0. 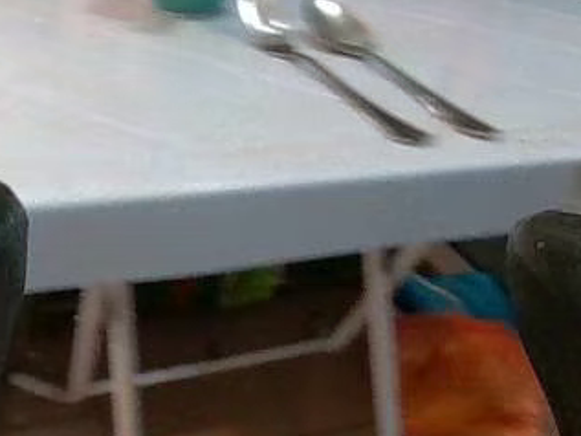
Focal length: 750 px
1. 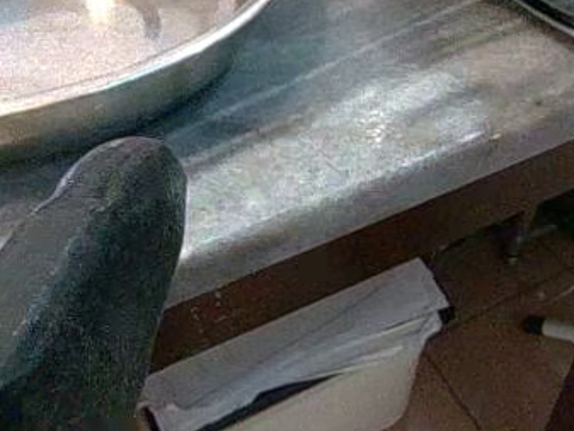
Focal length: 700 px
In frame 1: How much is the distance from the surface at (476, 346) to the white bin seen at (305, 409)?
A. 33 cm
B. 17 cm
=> A.
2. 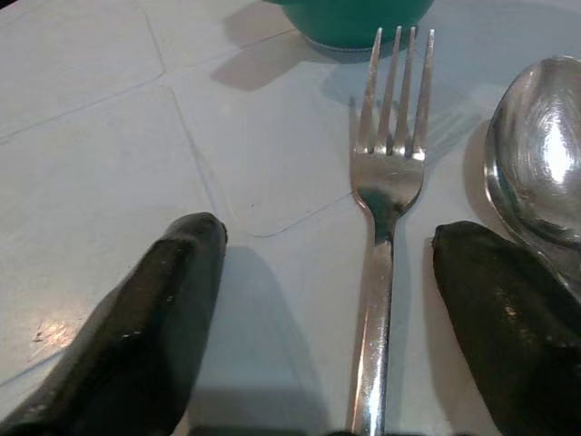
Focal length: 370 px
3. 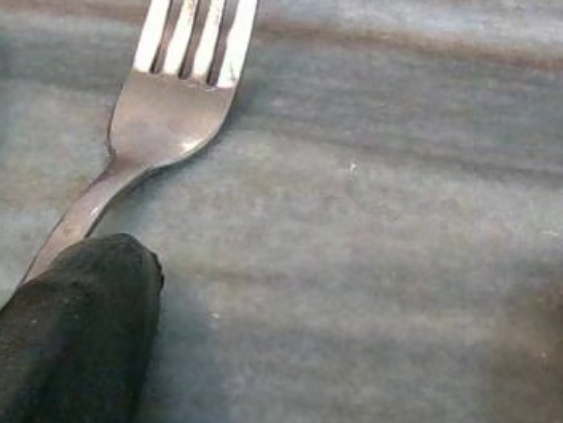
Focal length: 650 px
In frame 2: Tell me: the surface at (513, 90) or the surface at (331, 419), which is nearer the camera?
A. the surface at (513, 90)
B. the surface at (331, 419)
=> B.
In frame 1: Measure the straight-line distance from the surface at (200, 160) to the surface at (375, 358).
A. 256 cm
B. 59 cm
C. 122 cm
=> B.
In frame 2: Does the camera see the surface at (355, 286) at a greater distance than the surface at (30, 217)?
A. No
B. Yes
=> A.
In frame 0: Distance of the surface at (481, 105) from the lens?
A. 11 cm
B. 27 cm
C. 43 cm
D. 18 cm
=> C.
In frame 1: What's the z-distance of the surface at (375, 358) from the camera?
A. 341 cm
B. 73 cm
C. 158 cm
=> B.
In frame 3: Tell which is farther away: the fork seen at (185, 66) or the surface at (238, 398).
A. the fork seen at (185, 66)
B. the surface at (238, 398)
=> A.
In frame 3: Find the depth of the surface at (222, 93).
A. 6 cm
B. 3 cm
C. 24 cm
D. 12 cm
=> D.
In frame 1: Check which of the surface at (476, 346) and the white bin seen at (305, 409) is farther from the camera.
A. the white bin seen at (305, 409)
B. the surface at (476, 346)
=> B.
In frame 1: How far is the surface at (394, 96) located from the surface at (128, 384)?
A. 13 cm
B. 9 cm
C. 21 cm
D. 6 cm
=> A.
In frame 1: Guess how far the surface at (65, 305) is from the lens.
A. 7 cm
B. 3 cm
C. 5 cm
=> A.
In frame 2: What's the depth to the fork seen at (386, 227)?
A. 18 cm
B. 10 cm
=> B.
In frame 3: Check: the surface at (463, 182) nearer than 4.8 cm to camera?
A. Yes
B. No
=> B.
